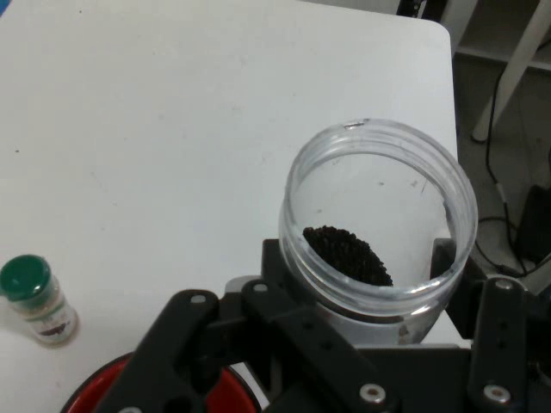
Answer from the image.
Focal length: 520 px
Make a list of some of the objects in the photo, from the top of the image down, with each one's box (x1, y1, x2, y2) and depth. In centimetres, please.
- spice bottle: [0, 255, 77, 345]; 38.2 cm
- red bowl: [61, 354, 260, 413]; 39.5 cm

